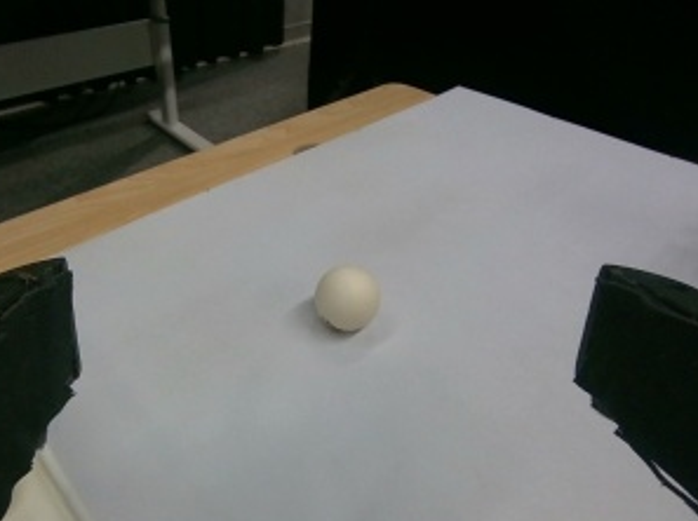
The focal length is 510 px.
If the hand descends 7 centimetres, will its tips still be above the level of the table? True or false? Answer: true
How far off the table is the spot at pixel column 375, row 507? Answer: ~0.0 centimetres
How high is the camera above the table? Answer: ~23.5 centimetres
